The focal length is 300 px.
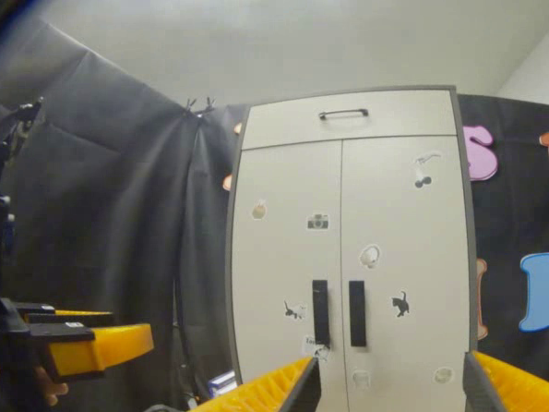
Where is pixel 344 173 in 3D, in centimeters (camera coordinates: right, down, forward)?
(14.6, -8.0, 61.3)

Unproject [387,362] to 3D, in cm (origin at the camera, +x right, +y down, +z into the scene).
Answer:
(19.6, 34.5, 46.6)

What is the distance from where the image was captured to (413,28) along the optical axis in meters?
1.576

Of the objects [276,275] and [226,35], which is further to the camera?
[226,35]

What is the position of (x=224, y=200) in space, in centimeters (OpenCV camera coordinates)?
(-19.6, -2.4, 114.6)

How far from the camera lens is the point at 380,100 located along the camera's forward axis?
65.1cm

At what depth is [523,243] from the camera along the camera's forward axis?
2.284 ft

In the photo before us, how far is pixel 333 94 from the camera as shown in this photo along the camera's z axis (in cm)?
70.6

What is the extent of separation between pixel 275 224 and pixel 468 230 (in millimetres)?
403

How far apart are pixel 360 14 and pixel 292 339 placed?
2090 millimetres

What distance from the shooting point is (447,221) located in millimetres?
498

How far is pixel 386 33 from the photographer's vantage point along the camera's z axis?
66.65 inches

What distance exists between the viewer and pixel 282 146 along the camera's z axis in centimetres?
70.0

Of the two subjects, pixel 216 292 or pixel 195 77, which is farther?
pixel 195 77

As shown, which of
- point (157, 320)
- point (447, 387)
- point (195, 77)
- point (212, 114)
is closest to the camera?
point (447, 387)

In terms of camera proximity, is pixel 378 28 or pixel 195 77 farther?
pixel 195 77

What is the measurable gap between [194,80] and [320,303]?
8.145ft

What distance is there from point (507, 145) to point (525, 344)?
827 millimetres

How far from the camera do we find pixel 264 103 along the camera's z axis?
778 millimetres

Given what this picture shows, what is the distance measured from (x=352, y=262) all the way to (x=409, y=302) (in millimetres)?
143

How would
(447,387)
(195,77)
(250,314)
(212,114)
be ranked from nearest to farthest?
(447,387) → (250,314) → (212,114) → (195,77)

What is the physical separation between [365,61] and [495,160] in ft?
5.454

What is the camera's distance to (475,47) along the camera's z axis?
5.096 feet
